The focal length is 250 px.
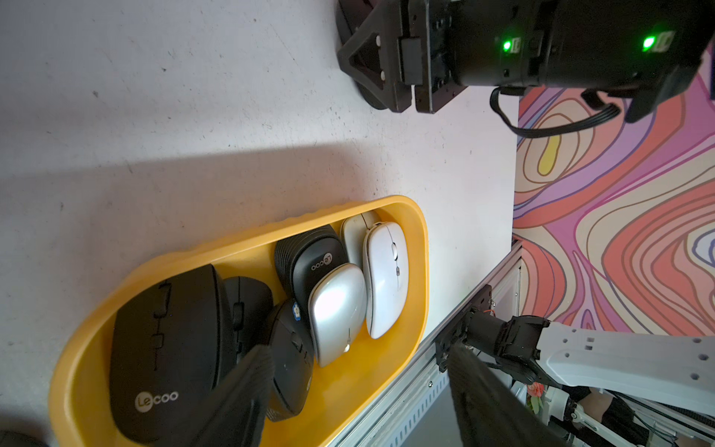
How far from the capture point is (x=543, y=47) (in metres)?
0.14

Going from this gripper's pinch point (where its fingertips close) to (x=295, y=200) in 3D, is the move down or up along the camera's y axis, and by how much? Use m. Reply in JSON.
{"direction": "up", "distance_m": 0.066}

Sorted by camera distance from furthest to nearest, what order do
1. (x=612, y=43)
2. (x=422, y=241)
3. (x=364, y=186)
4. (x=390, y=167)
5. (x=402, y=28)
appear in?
(x=390, y=167), (x=364, y=186), (x=422, y=241), (x=402, y=28), (x=612, y=43)

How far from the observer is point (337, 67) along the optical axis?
22.3 cm

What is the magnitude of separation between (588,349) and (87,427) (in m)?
0.45

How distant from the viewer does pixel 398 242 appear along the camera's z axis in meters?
0.24

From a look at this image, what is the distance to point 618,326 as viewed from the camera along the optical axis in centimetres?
55.4

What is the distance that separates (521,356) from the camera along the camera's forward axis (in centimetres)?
36.4

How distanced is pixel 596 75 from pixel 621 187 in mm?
518

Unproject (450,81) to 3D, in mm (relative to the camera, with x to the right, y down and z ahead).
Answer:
(67, -94, 181)

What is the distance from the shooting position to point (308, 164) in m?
0.22

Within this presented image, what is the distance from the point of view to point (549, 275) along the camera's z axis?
2.065 ft

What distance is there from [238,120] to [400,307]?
0.695 feet

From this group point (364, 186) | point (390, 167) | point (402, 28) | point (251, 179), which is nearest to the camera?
point (402, 28)

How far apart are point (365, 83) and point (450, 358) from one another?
0.20m

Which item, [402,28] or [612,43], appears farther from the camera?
[402,28]

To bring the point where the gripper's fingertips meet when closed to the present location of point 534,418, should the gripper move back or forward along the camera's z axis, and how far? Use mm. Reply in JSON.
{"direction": "back", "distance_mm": 34}

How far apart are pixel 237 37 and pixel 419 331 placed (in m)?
0.28

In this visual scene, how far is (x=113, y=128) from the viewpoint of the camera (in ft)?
0.45

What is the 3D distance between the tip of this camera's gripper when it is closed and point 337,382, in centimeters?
16.0

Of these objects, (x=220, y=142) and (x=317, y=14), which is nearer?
(x=220, y=142)

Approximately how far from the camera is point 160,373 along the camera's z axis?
0.13 meters

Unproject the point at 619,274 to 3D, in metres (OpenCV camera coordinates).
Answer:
(0.552, 0.108, 0.527)

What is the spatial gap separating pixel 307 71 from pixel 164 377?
0.21 metres

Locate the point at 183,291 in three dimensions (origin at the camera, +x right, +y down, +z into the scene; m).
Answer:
(-0.097, 0.037, 0.138)

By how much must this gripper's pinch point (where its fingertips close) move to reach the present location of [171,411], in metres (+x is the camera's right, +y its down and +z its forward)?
(-0.094, 0.040, 0.030)

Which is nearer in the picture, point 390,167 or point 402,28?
point 402,28
